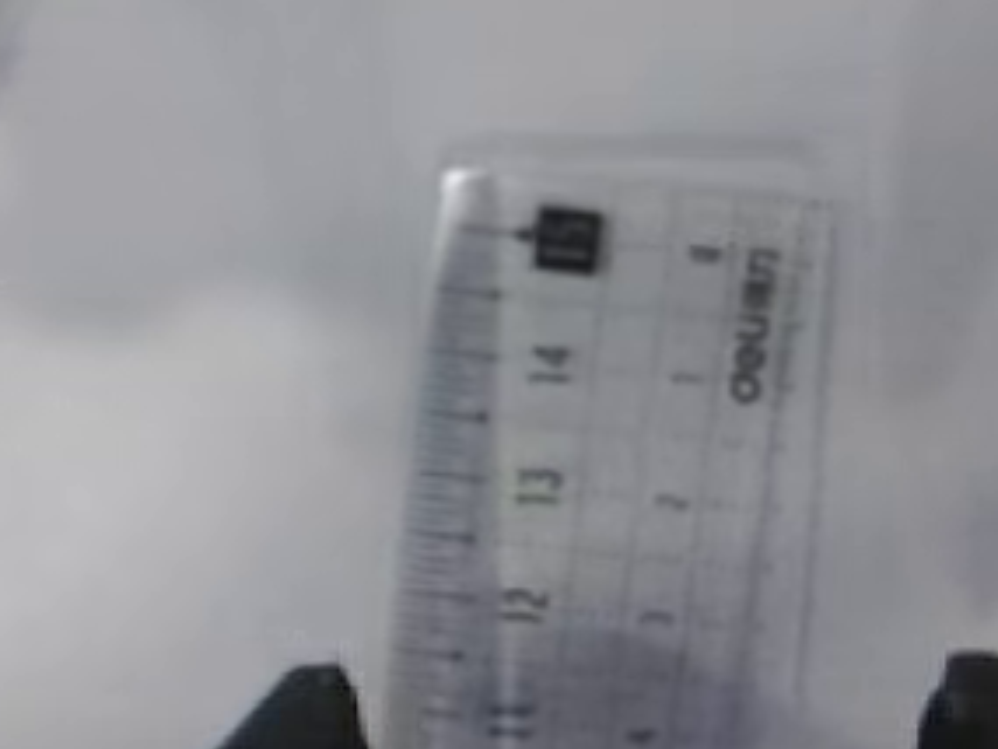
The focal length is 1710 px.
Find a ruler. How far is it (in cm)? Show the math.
Position in the image: (611, 530)
Edges: (392, 699), (750, 740)
Apparent size = √((750 - 392)² + (740 - 699)²) = 360 px
True size ≈ 3.1 cm
Depth = focal length × true size / apparent size = 1710 × 3.1 / 360 = 14.7 cm
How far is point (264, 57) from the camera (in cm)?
13.1
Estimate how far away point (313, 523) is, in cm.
14.2
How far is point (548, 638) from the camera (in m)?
0.146
